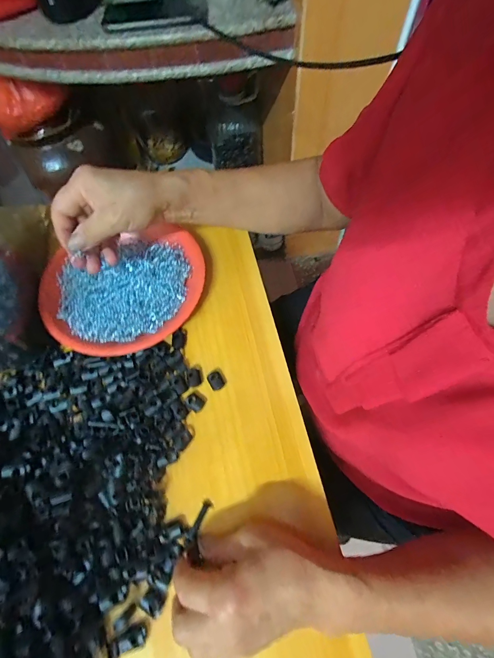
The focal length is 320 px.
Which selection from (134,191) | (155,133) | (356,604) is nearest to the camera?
(356,604)

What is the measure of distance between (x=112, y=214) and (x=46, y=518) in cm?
26.9

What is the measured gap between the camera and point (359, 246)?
0.237 m

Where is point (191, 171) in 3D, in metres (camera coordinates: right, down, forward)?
(-0.054, -0.154, 0.309)

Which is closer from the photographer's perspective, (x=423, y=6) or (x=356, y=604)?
(x=356, y=604)

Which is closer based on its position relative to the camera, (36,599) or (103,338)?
(36,599)

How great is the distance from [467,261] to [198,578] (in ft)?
0.899

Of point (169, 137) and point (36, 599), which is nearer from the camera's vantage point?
point (36, 599)

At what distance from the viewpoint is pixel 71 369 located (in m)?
0.356

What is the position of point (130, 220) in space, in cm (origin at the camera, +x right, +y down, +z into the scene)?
(-10.5, -9.8, 28.6)

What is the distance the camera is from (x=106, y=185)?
0.282 meters

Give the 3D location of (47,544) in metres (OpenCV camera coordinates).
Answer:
(-0.165, 0.177, 0.261)

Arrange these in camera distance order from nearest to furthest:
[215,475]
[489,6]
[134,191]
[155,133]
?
[489,6]
[134,191]
[215,475]
[155,133]

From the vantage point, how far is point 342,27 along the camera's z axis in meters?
0.511

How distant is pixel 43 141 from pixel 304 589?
3.447ft

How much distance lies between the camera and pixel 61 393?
13.54 inches

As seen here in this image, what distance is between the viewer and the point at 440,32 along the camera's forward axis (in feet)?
0.577

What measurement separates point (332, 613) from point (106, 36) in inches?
30.64

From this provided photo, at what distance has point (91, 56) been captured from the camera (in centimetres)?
52.9

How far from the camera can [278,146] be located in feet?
2.767

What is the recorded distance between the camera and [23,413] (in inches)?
13.28

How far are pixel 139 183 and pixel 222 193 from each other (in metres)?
0.087

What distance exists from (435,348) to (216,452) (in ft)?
0.730
